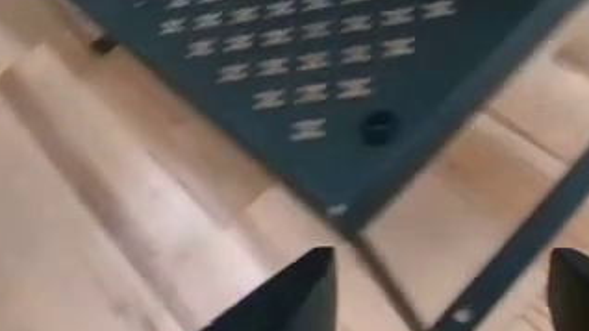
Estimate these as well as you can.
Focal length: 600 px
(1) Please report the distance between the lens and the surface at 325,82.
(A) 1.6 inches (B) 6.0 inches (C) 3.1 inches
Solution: (B)
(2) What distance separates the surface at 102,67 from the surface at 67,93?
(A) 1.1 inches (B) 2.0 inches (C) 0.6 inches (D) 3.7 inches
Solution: (A)
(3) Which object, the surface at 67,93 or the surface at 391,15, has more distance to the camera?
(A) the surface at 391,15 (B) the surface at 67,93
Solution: (B)
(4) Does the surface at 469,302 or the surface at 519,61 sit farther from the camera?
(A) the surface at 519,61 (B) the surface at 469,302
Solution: (B)
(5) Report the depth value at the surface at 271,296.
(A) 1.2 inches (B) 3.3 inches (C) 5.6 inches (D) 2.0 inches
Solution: (B)
